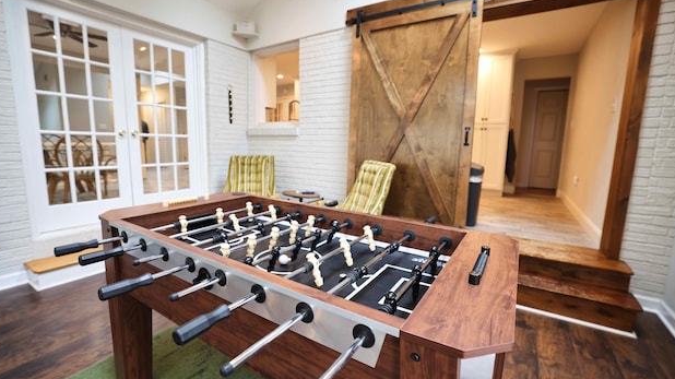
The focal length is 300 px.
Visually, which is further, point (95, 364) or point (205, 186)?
point (205, 186)

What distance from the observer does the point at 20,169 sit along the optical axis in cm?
235

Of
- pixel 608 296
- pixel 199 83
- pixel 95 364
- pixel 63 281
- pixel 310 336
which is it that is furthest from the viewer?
pixel 199 83

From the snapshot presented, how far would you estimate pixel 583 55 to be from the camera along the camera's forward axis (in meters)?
4.36

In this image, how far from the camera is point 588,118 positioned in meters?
3.62

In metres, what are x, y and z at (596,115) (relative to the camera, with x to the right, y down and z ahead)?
(2.76, -0.79, 3.25)

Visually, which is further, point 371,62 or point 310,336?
point 371,62

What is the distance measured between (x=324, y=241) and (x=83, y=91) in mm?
2895

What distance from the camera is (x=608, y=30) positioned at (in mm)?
3115

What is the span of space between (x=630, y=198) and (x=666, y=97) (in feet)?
2.25

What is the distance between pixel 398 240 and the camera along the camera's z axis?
1242 millimetres

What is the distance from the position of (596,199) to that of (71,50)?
5033 millimetres

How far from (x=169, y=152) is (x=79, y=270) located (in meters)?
1.54

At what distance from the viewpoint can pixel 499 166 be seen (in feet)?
15.4

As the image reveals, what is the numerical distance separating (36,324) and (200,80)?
2862 mm

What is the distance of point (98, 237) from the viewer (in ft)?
9.28

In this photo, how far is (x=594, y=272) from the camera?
2.12 meters

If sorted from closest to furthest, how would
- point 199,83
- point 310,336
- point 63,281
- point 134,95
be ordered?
point 310,336 → point 63,281 → point 134,95 → point 199,83

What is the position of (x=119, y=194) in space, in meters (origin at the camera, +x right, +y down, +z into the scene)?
(-2.22, 0.06, 3.04)

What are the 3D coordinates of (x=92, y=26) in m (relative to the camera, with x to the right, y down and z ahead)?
(-2.27, -1.51, 2.76)

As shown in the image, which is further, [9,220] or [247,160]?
[247,160]

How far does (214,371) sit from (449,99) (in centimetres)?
264

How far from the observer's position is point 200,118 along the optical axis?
147 inches
